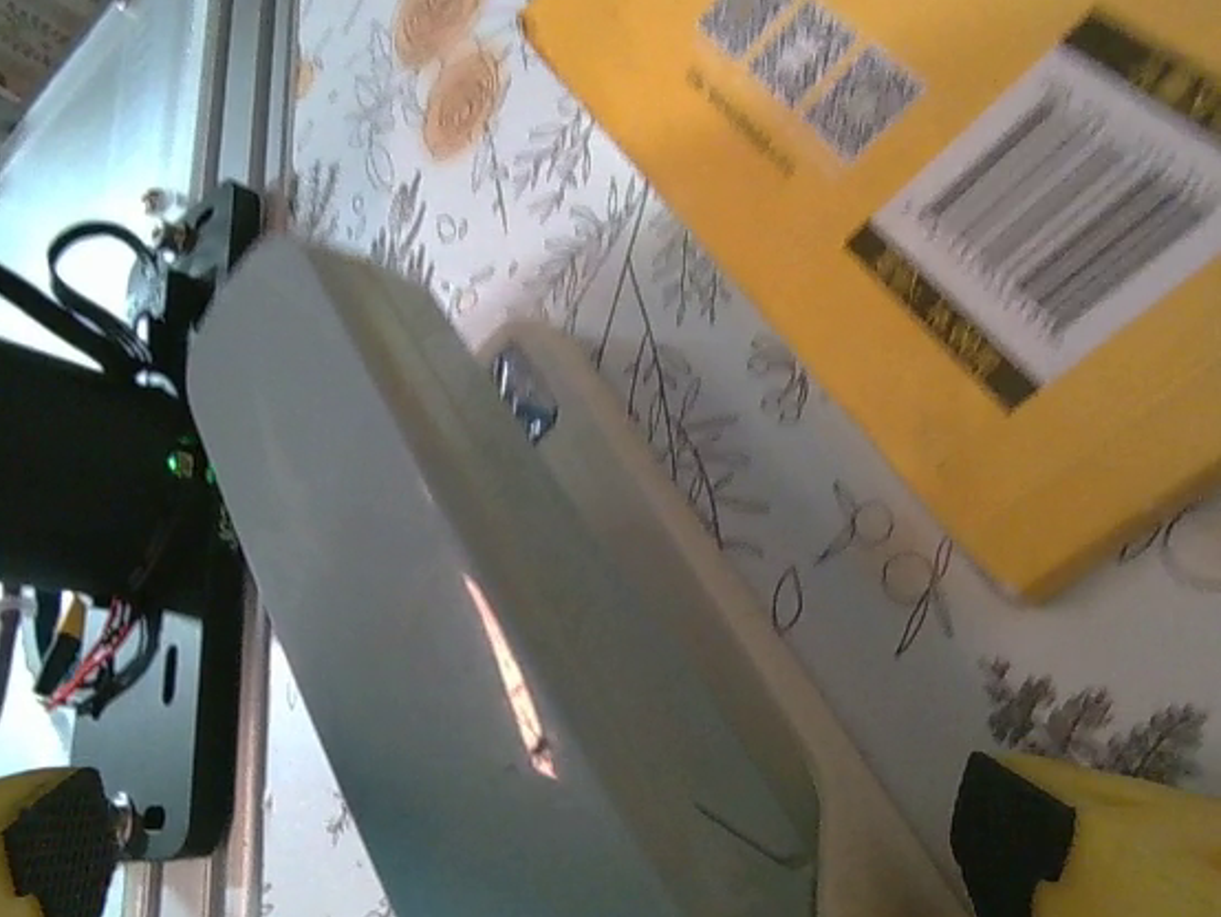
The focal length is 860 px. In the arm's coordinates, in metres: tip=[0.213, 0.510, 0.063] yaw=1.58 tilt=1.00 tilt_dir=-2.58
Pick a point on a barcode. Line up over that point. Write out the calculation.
Barcode: at (1067, 206)
Where the gripper would land: (533, 803)
Gap right in the picture ≈ 0.061 m
Gap up in the picture ≈ 0.065 m
Picture right, in the arm's axes = (cos(yaw), sin(yaw)) = (cos(1.58), sin(1.58)) = (-0.009, 1.000)
Picture up, in the arm's axes = (-sin(yaw), cos(yaw)) = (-1.000, -0.009)
Move = gap right × picture right + gap up × picture up = 0.061 × (-0.009, 1.000) + 0.065 × (-1.000, -0.009) = (-0.066, 0.060) m
Goal = tip + move = (0.213, 0.510) + (-0.066, 0.060) = (0.147, 0.570) m
Distance to move = √((-0.066)² + 0.060²) = 0.089 m
Lined up to begin with (within 0.02 m)? 0.089 ≥ 0.02, so no
